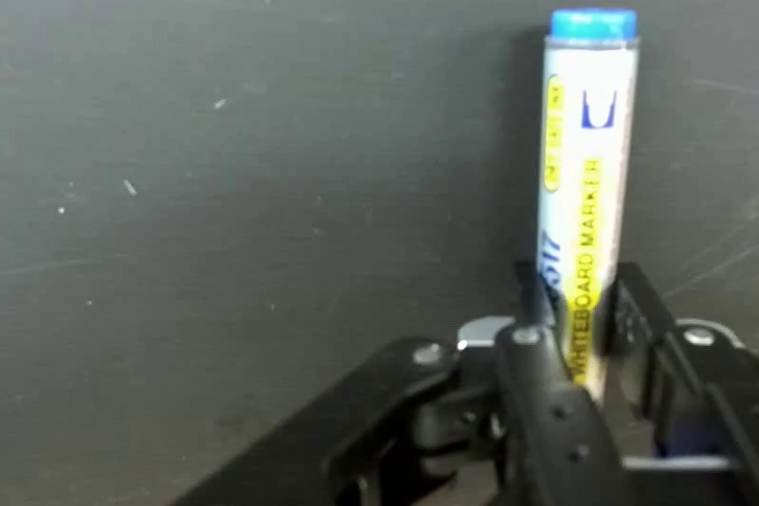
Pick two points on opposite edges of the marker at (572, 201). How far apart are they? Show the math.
True size ≈ 1.8 cm
Endpoints: (539, 200), (621, 204)
Apparent size = √((621 − 539)² + (204 − 200)²) = 82 px
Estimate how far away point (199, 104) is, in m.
0.160
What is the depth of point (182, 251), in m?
0.174
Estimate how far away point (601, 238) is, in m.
0.153
